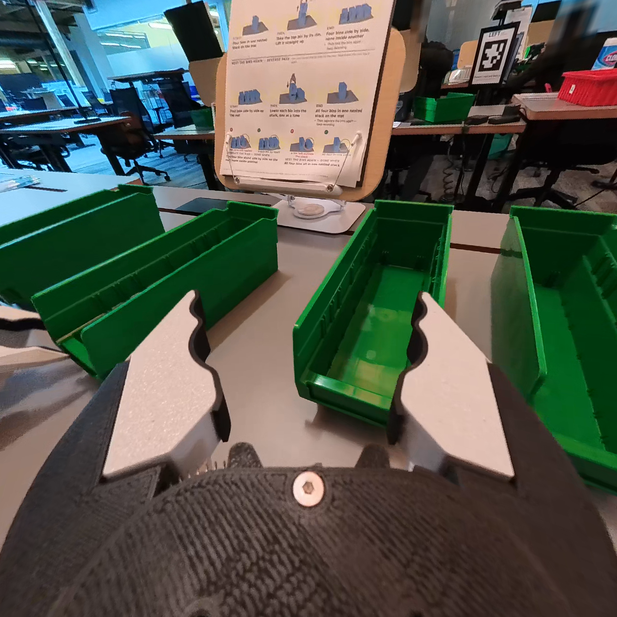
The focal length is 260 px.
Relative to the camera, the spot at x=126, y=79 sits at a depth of 4060 millimeters.
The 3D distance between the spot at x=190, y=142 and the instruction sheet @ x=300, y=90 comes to 2078 millimeters.
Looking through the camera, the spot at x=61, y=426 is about 261 millimeters away.
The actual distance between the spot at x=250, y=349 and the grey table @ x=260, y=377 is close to 45 millimeters.
